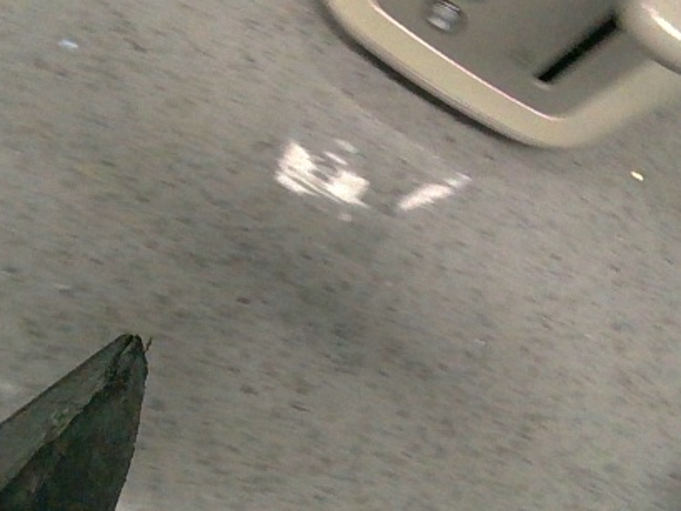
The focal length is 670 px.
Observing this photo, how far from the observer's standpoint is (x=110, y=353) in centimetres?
9.3

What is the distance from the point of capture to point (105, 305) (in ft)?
0.735

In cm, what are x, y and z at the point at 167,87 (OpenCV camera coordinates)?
(-6.4, -6.2, 24.4)

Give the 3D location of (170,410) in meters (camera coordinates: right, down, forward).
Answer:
(-0.056, 0.051, 0.223)

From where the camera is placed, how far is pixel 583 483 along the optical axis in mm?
259

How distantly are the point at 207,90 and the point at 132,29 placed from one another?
35 millimetres

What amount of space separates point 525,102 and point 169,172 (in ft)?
0.421

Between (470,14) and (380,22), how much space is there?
3.5 cm

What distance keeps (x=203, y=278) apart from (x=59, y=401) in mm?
153

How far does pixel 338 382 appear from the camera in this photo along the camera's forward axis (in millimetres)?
240

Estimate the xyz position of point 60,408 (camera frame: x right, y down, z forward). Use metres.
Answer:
(-0.034, 0.019, 0.081)

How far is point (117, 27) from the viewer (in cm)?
24.3

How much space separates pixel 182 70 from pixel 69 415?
0.191m

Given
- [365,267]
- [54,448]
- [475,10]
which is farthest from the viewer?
[365,267]

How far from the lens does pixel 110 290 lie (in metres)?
0.225

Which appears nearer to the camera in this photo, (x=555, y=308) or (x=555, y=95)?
(x=555, y=95)

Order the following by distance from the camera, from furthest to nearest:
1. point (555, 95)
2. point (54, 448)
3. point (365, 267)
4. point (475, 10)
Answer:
point (365, 267) → point (555, 95) → point (475, 10) → point (54, 448)

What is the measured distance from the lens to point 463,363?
0.255 metres

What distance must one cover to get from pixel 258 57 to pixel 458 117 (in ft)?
0.280

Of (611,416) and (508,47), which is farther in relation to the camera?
(611,416)

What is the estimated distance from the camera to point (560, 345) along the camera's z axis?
0.268m

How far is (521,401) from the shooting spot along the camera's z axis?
259 mm

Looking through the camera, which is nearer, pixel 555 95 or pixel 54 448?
pixel 54 448
